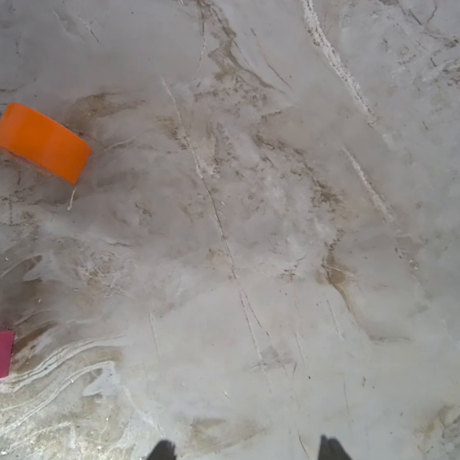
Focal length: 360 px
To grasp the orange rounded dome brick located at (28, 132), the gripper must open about 0.031 meters.
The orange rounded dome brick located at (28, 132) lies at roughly 0.254 meters from the camera.
